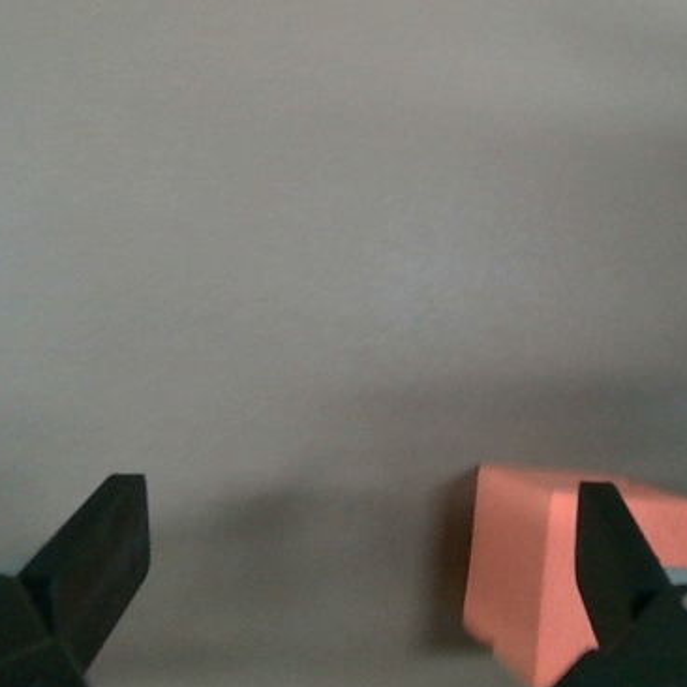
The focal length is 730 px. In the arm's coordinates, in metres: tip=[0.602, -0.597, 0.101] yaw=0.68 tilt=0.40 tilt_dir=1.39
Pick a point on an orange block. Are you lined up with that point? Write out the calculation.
Orange block: at (522, 607)
Going straight down, the gripper lands at: (294, 469)
Gap right in the image: about 0.066 m
Gap up in the image: about -0.041 m
Image right, in the arm's axes = (cos(yaw), sin(yaw)) = (cos(0.68), sin(0.68)) = (0.778, 0.629)
Image up, in the arm's axes = (-sin(yaw), cos(yaw)) = (-0.629, 0.778)
Move = gap right * image right + gap up * image up = 0.066 * (0.778, 0.629) + (-0.041) * (-0.629, 0.778) = (0.077, 0.010) m
New position = tip + move = (0.602, -0.597) + (0.077, 0.010) = (0.679, -0.587) m
Distance to move = sqrt(0.077^2 + 0.010^2) = 0.078 m
Lined up (within 0.02 m)? 0.078 >= 0.02, so no
